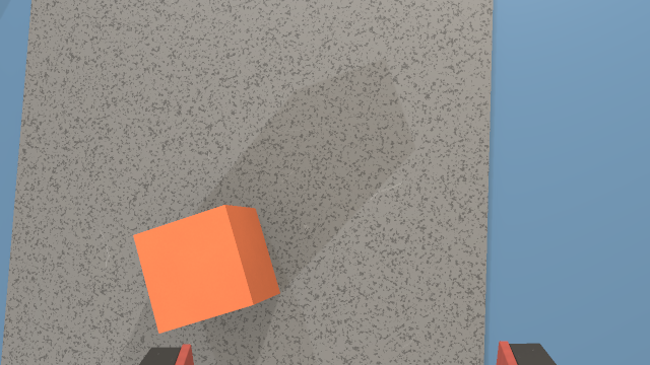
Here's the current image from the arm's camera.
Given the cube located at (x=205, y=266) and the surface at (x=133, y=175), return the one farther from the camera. The surface at (x=133, y=175).
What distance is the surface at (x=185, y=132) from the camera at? Maybe 0.27 m.
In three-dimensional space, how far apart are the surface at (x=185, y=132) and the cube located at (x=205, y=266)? I'd say 0.08 m.
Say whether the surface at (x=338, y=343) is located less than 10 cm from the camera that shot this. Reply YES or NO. NO
